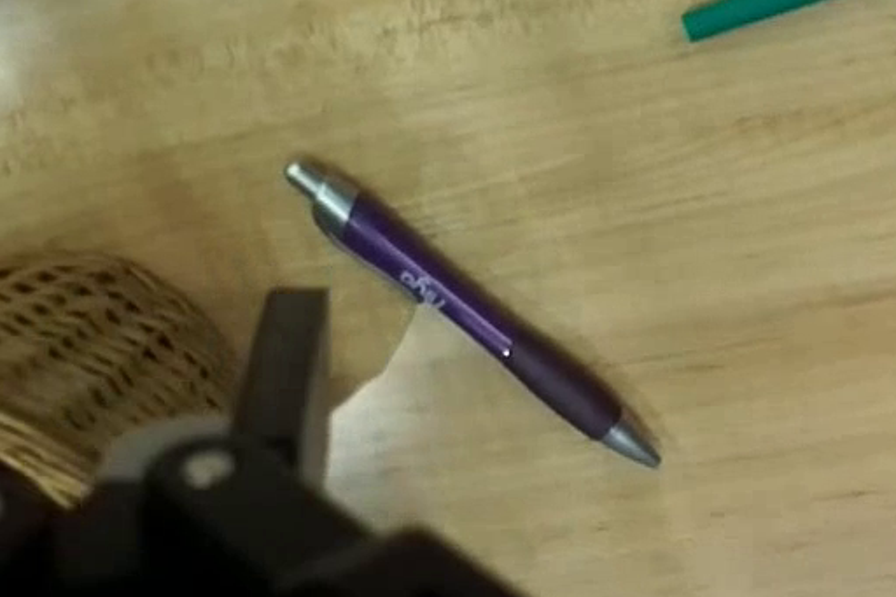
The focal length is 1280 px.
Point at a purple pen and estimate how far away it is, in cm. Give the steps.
Pixel: (473, 312)
Edges: (287, 165), (660, 463)
Size in the image = sqrt((660 - 287)^2 + (463 - 165)^2) = 477 px
True size ≈ 13.7 cm
Depth = focal length * true size / size in the image = 1280 * 13.7 / 477 = 36.8 cm
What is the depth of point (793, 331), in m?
0.361
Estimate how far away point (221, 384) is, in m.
0.372
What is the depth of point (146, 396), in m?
0.330
